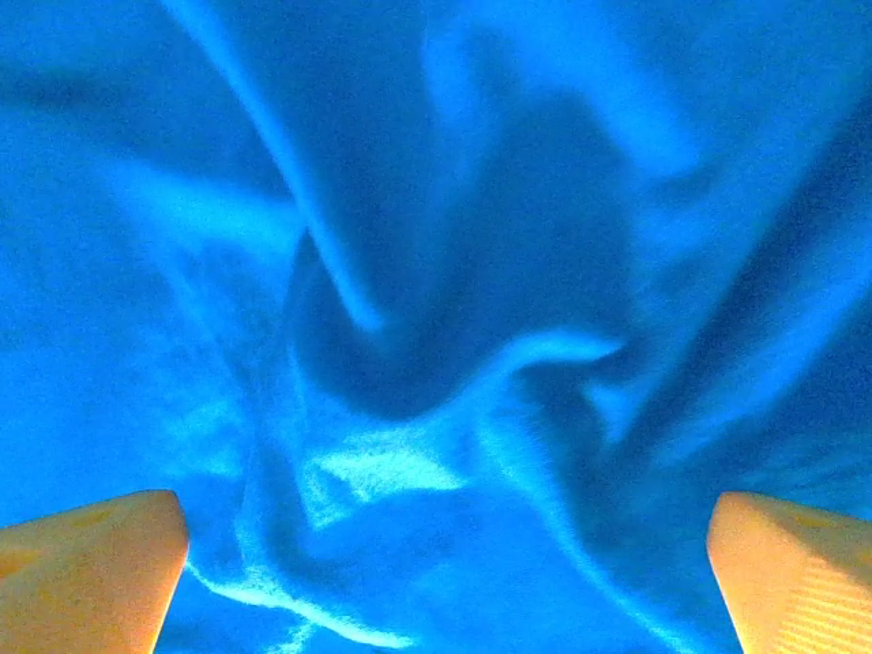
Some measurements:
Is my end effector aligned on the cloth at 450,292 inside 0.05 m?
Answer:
yes
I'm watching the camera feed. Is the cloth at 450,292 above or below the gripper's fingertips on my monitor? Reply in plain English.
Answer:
In the picture, the cloth at 450,292 is above the gripper's fingertips.
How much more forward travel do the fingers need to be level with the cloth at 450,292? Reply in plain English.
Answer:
The remaining forward travel before the fingers are even with the cloth at 450,292 is 4.8 cm.
